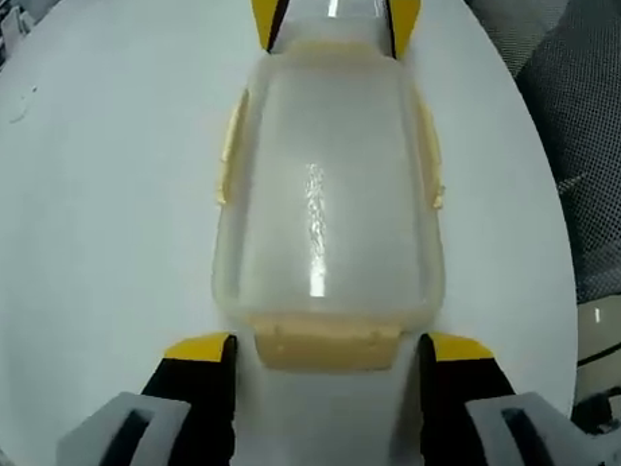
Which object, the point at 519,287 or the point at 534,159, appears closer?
the point at 519,287

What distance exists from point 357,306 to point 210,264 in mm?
76

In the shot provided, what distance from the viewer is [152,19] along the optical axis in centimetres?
24.3

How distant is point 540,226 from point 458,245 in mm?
61

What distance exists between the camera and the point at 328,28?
0.19 meters

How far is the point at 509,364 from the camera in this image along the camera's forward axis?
11.1 centimetres

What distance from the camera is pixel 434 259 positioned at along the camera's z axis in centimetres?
13.2

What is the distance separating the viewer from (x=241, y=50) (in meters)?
0.19

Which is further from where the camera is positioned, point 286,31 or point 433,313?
point 286,31

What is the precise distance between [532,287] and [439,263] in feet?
0.20

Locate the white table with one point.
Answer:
[96,201]

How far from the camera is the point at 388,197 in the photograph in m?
0.14

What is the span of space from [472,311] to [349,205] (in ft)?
0.27

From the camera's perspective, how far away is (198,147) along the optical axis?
0.543ft

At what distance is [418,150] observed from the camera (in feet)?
0.49

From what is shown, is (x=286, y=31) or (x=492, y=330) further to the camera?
(x=286, y=31)

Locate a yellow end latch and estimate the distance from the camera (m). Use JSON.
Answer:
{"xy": [328, 341], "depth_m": 0.116}

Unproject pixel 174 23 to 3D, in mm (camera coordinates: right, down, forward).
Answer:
(-162, -224, 228)

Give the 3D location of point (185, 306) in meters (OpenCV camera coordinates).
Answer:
(-0.066, 0.039, 0.137)
